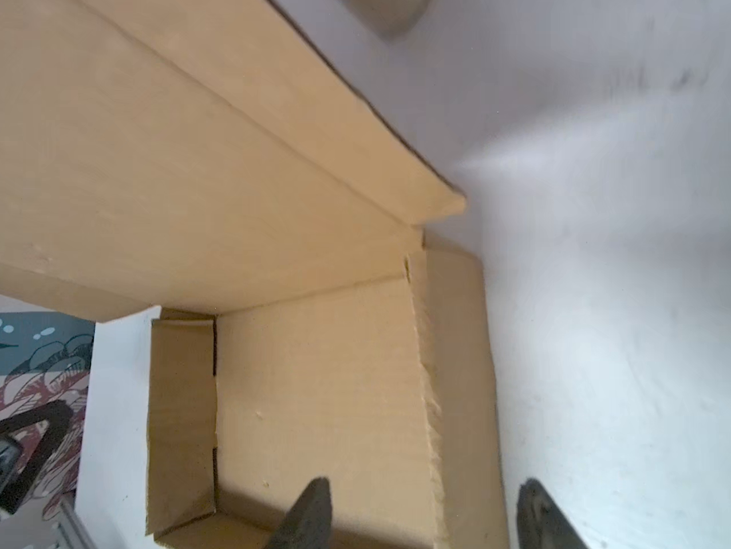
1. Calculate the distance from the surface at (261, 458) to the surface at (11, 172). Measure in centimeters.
approx. 24.2 cm
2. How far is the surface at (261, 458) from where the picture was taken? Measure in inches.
approx. 12.5 in
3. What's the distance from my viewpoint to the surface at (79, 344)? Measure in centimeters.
approx. 69.4 cm
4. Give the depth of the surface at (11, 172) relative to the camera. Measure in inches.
approx. 5.6 in
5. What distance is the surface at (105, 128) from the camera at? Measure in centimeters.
approx. 11.5 cm
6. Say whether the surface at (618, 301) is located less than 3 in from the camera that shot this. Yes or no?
no
